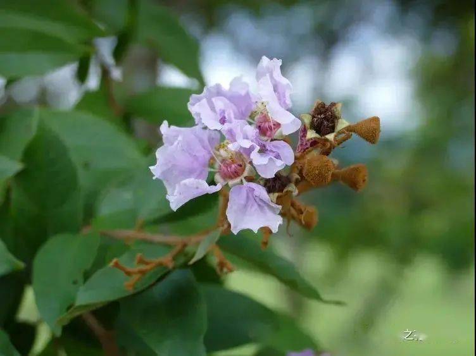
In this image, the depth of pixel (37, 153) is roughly 28.1 centimetres.
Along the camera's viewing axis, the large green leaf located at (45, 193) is 28.3 centimetres out.
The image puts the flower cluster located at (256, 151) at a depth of 21.6 centimetres.
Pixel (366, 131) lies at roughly 21.8 centimetres from the camera.
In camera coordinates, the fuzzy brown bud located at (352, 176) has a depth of 22.4 centimetres.
